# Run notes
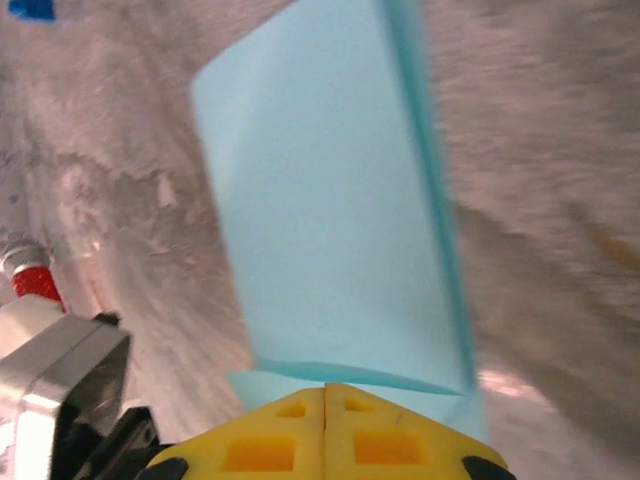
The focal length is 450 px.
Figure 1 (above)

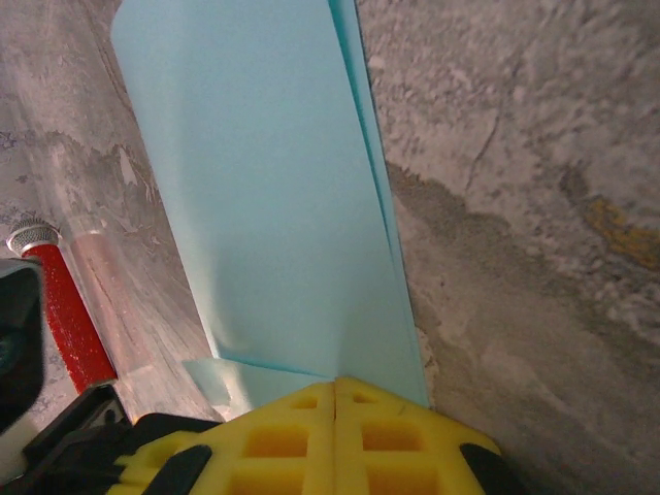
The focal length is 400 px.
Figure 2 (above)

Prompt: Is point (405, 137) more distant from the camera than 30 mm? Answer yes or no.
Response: Yes

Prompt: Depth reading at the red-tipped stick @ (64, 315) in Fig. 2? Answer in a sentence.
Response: The camera sees the red-tipped stick @ (64, 315) in Fig. 2 at a depth of 448 mm.

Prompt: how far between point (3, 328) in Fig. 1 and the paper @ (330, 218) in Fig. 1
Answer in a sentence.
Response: The estimated distance from the paper @ (330, 218) in Fig. 1 to point (3, 328) in Fig. 1 is 116 mm.

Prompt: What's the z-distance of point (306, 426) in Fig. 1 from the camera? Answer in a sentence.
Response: The estimated depth of point (306, 426) in Fig. 1 from the camera is 73 mm.

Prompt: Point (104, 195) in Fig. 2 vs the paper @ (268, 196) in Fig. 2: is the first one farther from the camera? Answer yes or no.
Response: Yes

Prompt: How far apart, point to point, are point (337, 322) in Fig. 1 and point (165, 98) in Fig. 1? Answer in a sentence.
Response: The vector from point (337, 322) in Fig. 1 to point (165, 98) in Fig. 1 has a length of 133 mm.

